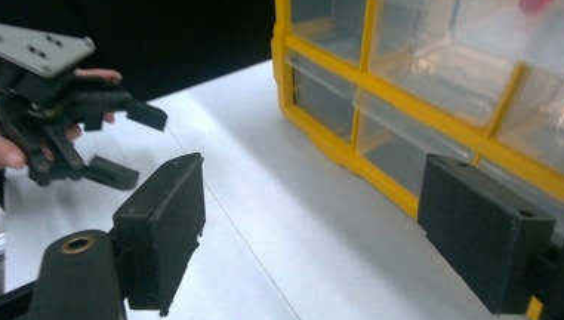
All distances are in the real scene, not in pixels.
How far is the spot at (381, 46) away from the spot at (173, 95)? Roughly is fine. Looks like 36 cm.
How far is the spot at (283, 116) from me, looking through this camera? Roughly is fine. Its depth is about 46 cm.
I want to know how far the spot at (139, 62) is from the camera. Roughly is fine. I'd estimate 120 cm.
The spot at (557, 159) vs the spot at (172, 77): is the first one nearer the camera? yes
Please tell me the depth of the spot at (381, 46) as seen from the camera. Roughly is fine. Approximately 27 cm.
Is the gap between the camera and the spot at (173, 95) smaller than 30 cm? no
